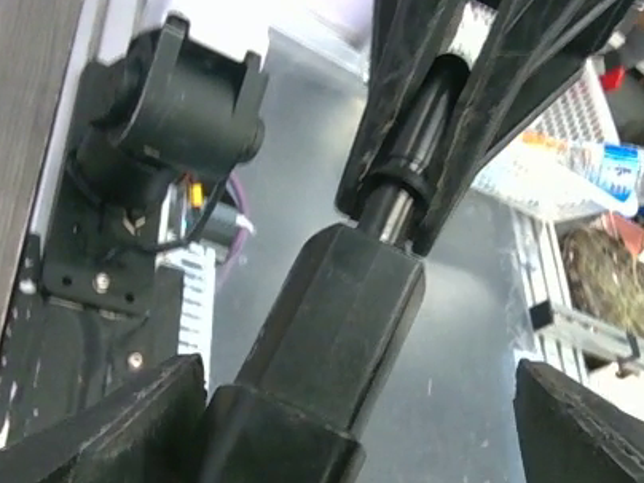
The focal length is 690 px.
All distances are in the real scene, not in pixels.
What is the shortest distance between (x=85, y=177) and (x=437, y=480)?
352mm

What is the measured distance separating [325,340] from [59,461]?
0.143 ft

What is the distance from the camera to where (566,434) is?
0.100 meters

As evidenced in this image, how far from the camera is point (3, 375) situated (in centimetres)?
39.5

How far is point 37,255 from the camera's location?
0.441 m

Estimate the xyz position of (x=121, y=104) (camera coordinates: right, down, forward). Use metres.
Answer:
(-0.109, -0.075, 0.391)

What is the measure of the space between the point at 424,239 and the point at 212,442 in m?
0.056

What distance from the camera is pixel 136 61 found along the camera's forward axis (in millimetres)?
393

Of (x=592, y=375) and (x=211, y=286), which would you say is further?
(x=592, y=375)

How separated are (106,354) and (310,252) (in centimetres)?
34.7

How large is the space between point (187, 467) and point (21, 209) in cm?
38.1

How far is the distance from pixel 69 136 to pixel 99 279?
0.378 feet

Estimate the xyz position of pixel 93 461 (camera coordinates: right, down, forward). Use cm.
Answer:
(-2.9, 2.8, 8.7)

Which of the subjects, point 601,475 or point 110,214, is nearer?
point 601,475

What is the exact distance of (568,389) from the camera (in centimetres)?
11.3

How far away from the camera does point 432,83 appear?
134 millimetres

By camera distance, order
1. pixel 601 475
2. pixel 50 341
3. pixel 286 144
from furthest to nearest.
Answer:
pixel 286 144
pixel 50 341
pixel 601 475

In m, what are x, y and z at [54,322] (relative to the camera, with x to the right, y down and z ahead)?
(-0.161, 0.050, 0.427)

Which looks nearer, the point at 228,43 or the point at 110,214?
the point at 228,43

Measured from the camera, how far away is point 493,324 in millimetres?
690

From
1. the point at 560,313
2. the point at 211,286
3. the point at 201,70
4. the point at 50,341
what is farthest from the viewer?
the point at 560,313

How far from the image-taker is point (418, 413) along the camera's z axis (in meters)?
0.569

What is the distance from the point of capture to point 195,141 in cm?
39.6
